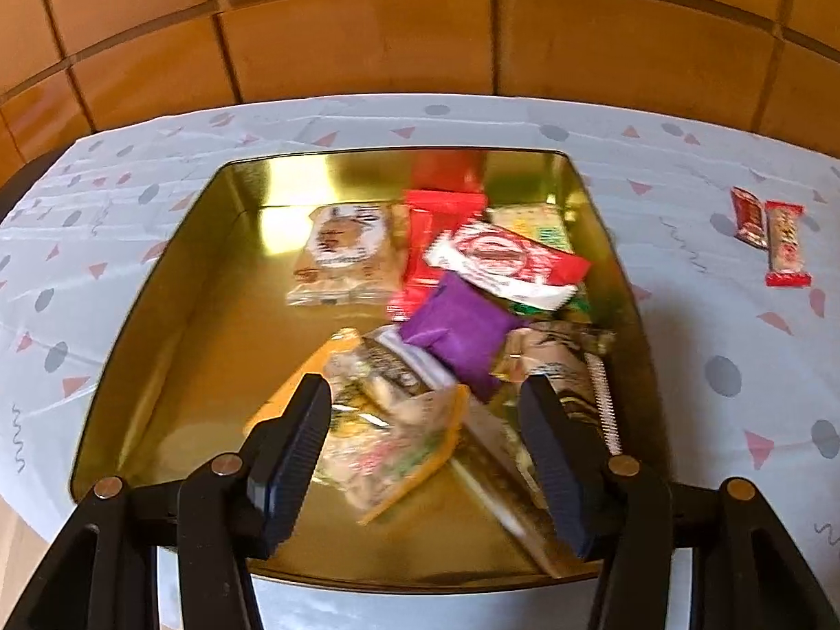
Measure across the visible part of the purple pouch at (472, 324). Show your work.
True size ≈ 4.2 cm
Opposite edges: (443, 363), (490, 302)
Size in pixels = √((490 - 443)² + (363 - 302)²) = 77 px
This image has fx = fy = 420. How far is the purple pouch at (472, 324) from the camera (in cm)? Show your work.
Depth = focal length · true size / size in pixels = 420 · 4.2 / 77 = 22.9 cm
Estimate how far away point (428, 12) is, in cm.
45.0
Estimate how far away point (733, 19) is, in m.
0.36
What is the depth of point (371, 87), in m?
0.53
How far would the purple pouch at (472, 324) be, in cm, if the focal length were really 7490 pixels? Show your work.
Depth = focal length · true size / size in pixels = 7490 · 4.2 / 77 = 408.5 cm
